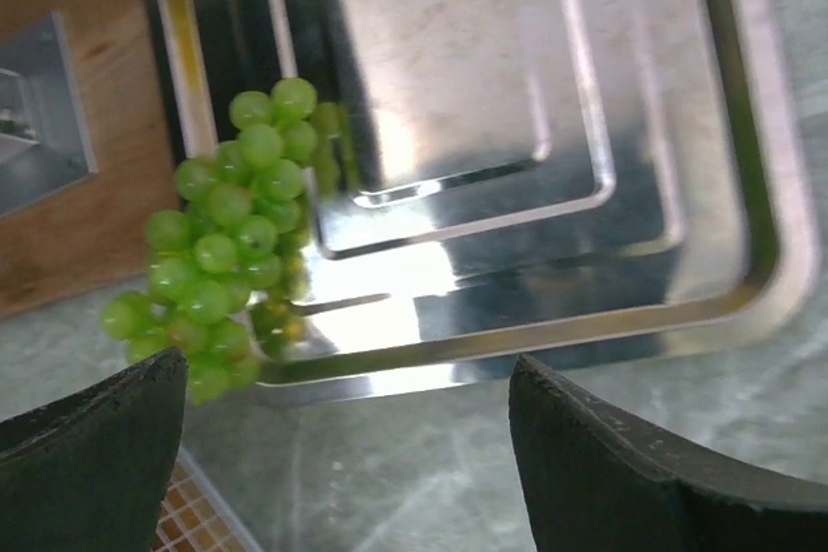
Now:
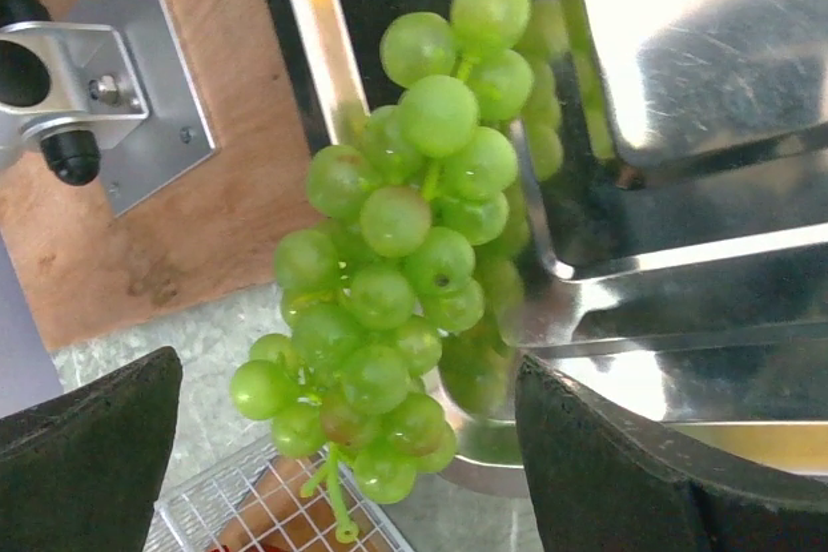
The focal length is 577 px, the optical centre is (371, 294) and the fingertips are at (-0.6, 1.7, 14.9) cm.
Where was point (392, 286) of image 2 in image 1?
[223, 244]
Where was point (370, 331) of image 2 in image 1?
[206, 273]
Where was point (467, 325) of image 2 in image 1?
[269, 283]
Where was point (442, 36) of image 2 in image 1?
[266, 105]
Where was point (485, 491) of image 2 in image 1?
[275, 408]
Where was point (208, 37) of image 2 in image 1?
[101, 94]
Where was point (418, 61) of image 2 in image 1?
[250, 116]
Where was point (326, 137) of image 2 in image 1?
[187, 163]
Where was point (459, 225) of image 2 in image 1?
[268, 216]
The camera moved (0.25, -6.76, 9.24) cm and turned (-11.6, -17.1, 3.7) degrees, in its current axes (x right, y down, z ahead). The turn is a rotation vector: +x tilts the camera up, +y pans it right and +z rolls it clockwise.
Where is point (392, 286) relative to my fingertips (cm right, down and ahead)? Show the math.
In image 1: (223, 244)
Lens distortion: small
Corrected for the turn = (223, 244) rotated by (11.6, 17.1, -3.7) degrees = (390, 130)
Disparity in y = 130 - 286 = -156 px
Pixels from centre = 130 - 294 = -164 px
Depth = (focal length * move down - pixels from centre * move ahead) / disparity = (577 * (-6.76) - (-164) * 9.24) / (-156) = (-3900.52 - (-1515.36)) / (-156) = -2385.16 / (-156) = 15.3 cm
Right of the camera = (x - centre x) * depth / focal length = (392 - 371) * 15.3 / 577 = 0.6 cm
Down from the camera = (y - centre y) * depth / focal length = (286 - 294) * 15.3 / 577 = -0.2 cm
From the fingertips = (right, down, depth) - fingertips = (0.6, -0.2, 15.3) - (-0.6, 1.7, 14.9) = (1.2, -1.9, 0.4) cm
Would closing now pinch that exact spot? no
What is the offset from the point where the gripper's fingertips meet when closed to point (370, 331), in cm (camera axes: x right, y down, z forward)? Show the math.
In image 1: (206, 273)
Lens distortion: small
Corrected for the turn = (206, 273) rotated by (11.6, 17.1, -3.7) degrees = (376, 161)
Disparity in y = 161 - 331 = -170 px
Pixels from centre = 161 - 294 = -133 px
Depth = (focal length * move down - pixels from centre * move ahead) / disparity = (577 * (-6.76) - (-133) * 9.24) / (-170) = (-3900.52 - (-1228.92)) / (-170) = -2671.6 / (-170) = 15.7 cm
Right of the camera = (x - centre x) * depth / focal length = (370 - 371) * 15.7 / 577 = 0.0 cm
Down from the camera = (y - centre y) * depth / focal length = (331 - 294) * 15.7 / 577 = 1.0 cm
From the fingertips = (right, down, depth) - fingertips = (0.0, 1.0, 15.7) - (-0.6, 1.7, 14.9) = (0.6, -0.7, 0.8) cm
Would closing now pinch that exact spot? maybe
